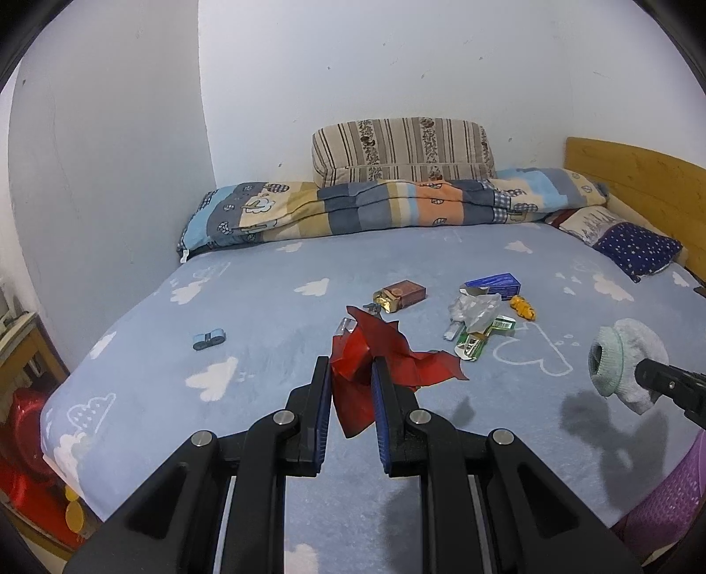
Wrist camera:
[request] What's the camera's distance to the blue box near x=497, y=282? (Unit: mm) Return JSON.
[reply] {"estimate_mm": 449}
[request] What's the camera's distance to the brown cigarette pack near x=402, y=295? (Unit: mm) Return JSON.
[reply] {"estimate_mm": 485}
[request] Depth to the crumpled red wrapper near x=390, y=340, please. (Unit: mm) Return JSON.
[reply] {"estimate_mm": 127}
[request] whats closer to the camera the bed near x=247, y=318 or the surface at x=201, y=290
Return JSON.
[reply] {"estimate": "bed near x=247, y=318"}
[request] Give the depth of the surface at x=521, y=384 relative to the camera. (Unit: mm) Return JSON.
[reply] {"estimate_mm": 292}
